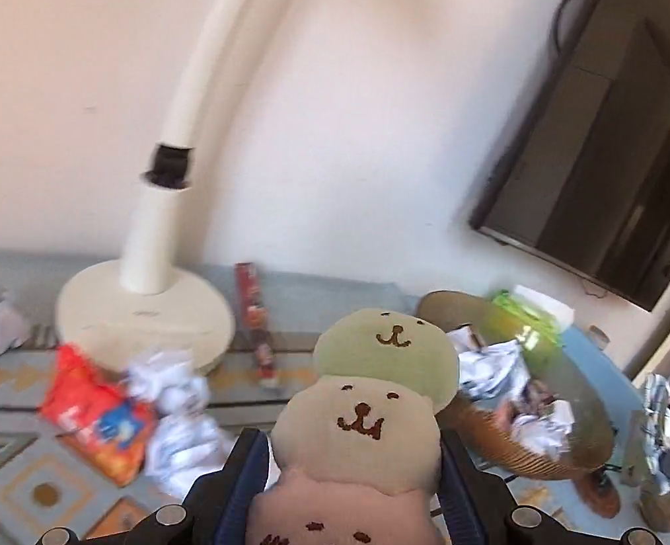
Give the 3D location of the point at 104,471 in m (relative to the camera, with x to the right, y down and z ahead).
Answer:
(-0.142, 0.114, 0.196)

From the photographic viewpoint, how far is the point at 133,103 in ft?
1.01

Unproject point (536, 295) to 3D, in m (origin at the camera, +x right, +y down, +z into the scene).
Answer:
(0.305, 0.028, 0.563)

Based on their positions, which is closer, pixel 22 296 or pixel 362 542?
pixel 362 542

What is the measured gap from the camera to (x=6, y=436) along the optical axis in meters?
0.18

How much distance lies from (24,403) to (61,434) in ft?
0.12

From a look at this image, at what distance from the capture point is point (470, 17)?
0.38 metres

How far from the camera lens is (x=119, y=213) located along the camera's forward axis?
1.172 ft

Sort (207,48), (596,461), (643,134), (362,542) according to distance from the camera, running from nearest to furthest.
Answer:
(362,542), (207,48), (596,461), (643,134)

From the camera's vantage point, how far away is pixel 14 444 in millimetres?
177

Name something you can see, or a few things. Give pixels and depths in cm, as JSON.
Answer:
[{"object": "red snack bag", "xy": [100, 420], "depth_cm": 19.6}, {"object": "plush ice-pop toy", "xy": [357, 474], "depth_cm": 9.0}, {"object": "white desk lamp", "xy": [147, 307], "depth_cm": 31.8}]

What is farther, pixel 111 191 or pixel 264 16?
pixel 111 191

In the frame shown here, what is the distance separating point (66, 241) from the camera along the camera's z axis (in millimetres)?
343

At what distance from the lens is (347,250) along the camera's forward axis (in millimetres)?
509

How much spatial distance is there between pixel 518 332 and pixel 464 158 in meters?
0.24

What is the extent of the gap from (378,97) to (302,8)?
0.13 m

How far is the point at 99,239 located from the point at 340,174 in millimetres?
265

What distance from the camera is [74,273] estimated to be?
330mm
